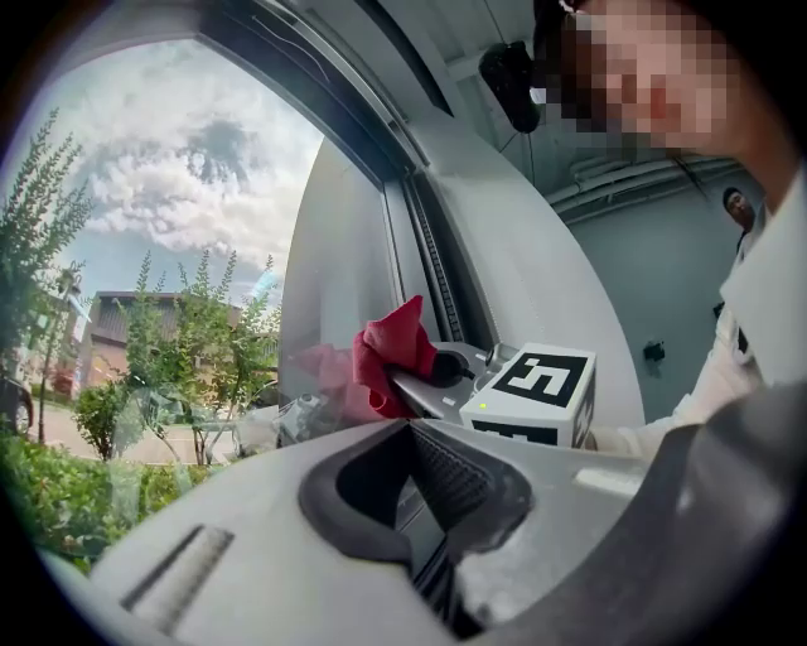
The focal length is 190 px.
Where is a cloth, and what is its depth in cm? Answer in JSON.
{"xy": [396, 340], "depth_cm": 17.5}
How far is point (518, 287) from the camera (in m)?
0.331
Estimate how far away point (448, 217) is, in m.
0.436
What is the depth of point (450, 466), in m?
0.070
